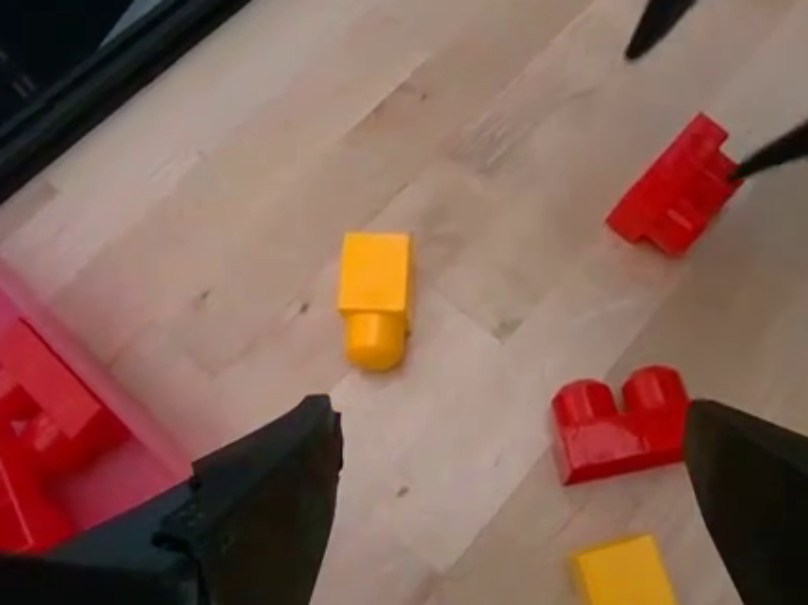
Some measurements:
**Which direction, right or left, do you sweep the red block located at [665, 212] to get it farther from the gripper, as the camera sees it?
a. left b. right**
b

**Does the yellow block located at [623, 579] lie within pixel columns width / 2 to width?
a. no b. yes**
b

